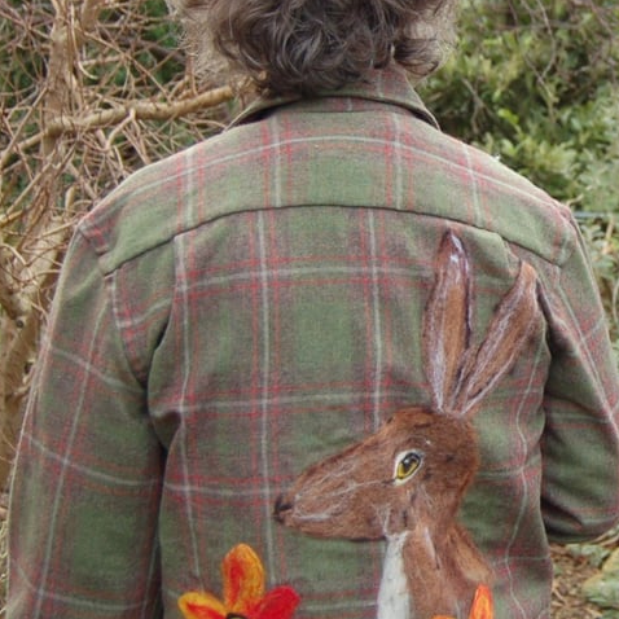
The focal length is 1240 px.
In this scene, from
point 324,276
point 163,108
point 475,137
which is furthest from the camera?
point 475,137

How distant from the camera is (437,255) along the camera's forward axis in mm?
1661

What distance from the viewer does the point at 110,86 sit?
3821 mm

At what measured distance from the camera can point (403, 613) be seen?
1713 mm

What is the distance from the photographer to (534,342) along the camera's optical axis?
1738 mm

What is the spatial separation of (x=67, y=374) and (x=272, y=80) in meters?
0.49

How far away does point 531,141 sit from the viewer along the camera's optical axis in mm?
5620

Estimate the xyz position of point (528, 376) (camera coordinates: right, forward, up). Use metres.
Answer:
(0.31, 1.76, -0.10)

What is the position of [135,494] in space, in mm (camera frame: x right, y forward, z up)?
(-240, 1715, -254)

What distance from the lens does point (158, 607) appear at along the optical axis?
183cm

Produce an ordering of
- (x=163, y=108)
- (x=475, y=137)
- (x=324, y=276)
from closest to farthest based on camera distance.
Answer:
1. (x=324, y=276)
2. (x=163, y=108)
3. (x=475, y=137)

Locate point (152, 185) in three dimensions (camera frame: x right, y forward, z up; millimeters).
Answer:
(-214, 1689, 168)

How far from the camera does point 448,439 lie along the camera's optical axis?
5.60 ft

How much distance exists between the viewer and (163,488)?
172 cm

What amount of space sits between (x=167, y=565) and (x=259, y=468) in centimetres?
22

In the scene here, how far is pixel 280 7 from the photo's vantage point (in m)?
1.65

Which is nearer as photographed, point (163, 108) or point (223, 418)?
point (223, 418)

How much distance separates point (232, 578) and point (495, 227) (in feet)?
1.97

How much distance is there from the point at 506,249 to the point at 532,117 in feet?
15.2

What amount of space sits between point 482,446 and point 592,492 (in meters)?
0.28

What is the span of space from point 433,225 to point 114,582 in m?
0.67

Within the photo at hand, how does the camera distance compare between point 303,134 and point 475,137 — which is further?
point 475,137

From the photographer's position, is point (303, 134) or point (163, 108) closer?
point (303, 134)
